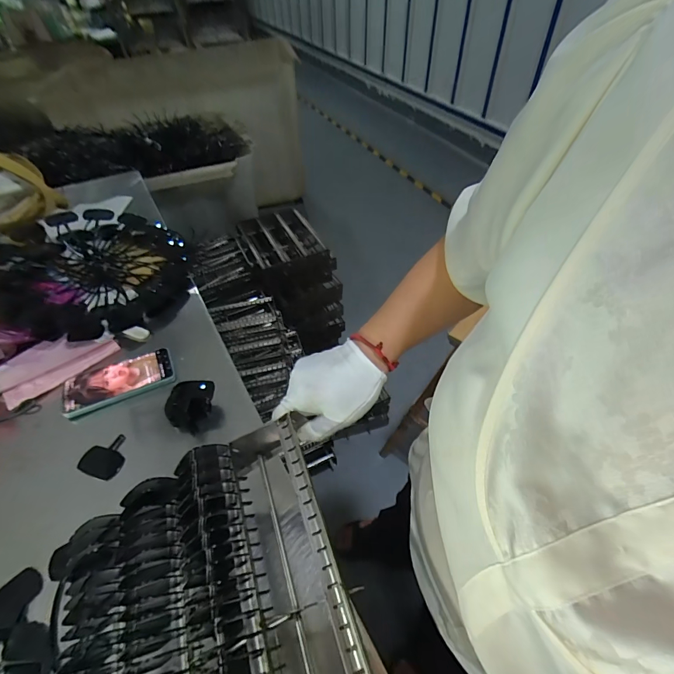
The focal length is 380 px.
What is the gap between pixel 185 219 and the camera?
1.371 meters

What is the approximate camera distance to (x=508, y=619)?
0.220 metres

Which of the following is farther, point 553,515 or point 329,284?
point 329,284

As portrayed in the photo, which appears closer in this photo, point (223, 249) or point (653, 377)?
point (653, 377)

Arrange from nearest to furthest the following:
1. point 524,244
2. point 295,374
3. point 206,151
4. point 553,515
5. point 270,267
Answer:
1. point 553,515
2. point 524,244
3. point 295,374
4. point 270,267
5. point 206,151

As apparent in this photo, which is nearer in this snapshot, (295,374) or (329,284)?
(295,374)

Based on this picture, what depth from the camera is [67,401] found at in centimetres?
56.3

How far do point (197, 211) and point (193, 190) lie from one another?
84 millimetres

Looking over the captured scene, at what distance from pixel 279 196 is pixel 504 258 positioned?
2.483 m

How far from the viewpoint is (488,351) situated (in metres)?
0.240

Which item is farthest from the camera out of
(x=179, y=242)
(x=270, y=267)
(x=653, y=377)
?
(x=270, y=267)

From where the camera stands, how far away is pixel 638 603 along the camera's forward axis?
0.528 feet

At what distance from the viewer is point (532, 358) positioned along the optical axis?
197 mm

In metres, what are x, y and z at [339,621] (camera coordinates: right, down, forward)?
(0.002, 0.195, 0.258)

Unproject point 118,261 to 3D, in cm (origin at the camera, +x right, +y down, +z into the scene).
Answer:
(-43.7, -15.2, 75.5)

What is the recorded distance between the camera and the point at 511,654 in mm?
227

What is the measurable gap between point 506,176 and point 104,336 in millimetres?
678

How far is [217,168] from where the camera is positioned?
1.269m

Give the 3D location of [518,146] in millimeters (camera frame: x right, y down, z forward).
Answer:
(109, -115, 226)

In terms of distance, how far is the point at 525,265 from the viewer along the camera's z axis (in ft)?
0.688

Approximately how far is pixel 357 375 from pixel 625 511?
0.740 ft

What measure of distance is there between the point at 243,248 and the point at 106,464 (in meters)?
0.896
